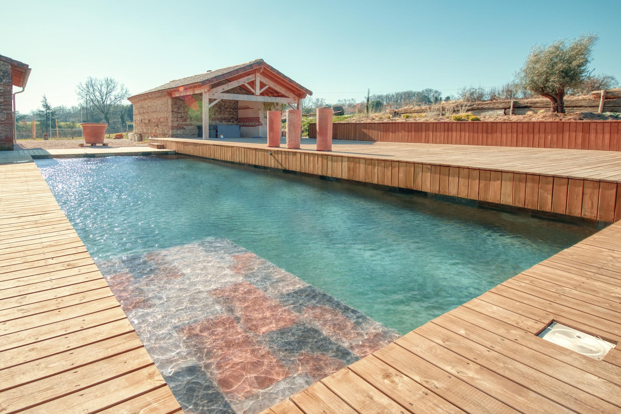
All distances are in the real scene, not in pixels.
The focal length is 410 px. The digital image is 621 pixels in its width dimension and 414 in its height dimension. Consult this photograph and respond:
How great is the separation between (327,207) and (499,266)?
2998 millimetres

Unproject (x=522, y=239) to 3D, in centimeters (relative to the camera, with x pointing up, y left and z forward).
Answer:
(-40, -253, 503)

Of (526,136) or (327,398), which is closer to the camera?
(327,398)

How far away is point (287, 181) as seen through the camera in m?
9.03

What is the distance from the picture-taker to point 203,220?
593 cm

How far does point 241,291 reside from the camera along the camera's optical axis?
358 centimetres

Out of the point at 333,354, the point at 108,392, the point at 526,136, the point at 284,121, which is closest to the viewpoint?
the point at 108,392

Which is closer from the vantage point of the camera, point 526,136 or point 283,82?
point 526,136

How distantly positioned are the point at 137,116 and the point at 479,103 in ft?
54.7

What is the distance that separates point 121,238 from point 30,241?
1.99 meters

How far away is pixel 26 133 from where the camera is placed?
2977 cm

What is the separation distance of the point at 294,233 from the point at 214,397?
328 cm

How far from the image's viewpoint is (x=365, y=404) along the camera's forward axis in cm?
137

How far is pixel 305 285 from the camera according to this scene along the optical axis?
3.78 meters

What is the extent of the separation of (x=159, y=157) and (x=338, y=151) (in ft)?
23.1

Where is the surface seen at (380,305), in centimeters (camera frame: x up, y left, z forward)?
(-84, -58, 343)

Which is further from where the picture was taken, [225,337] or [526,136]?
[526,136]

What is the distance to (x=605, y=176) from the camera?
487 cm

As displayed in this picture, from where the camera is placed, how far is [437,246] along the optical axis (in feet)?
15.8

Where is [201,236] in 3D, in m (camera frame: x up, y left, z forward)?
(-0.39, 1.43, 5.19)

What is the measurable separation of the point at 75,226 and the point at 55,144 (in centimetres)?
1408

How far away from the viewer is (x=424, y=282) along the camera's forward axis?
3.90m

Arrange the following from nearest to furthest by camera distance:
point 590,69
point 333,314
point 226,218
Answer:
1. point 333,314
2. point 226,218
3. point 590,69
